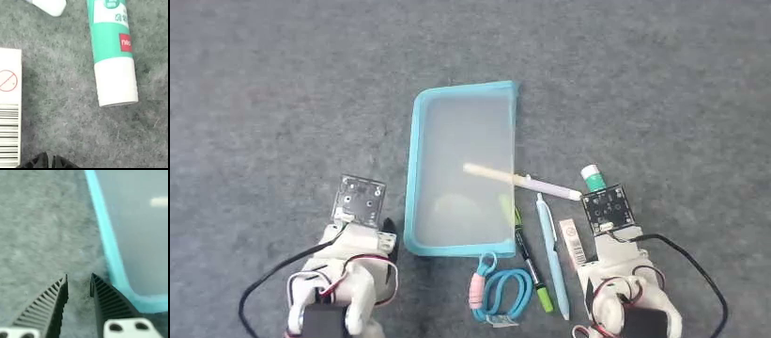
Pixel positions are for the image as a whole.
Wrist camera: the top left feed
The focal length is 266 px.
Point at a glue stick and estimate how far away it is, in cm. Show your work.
Pixel: (110, 44)
Edges: (91, 43), (131, 38)
Span in pixels = sqrt((131 - 91)**2 + (43 - 38)**2) = 40 px
Actual span ~ 2.0 cm
Depth = focal length * actual span / span in pixels = 266 * 2.0 / 40 = 13.3 cm
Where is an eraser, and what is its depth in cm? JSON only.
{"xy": [2, 111], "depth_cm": 11.7}
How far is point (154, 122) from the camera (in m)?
0.146
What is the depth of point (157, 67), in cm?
14.9
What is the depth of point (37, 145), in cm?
13.4
